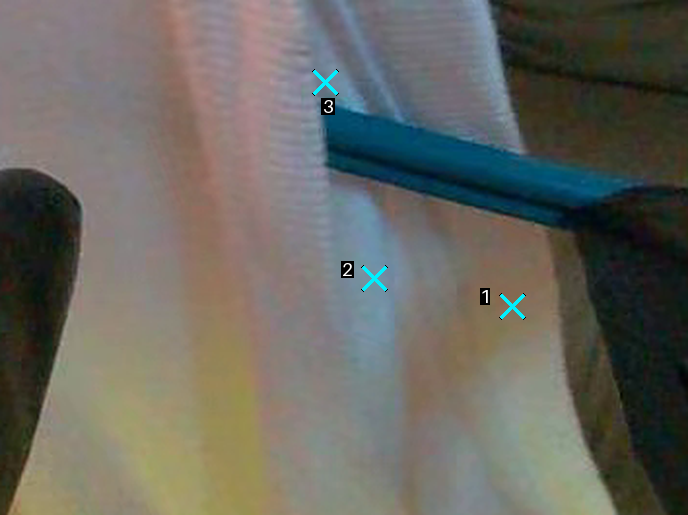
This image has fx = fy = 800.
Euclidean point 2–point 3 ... 0.03m
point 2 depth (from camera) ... 0.12m
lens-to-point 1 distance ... 0.13m
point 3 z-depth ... 0.11m
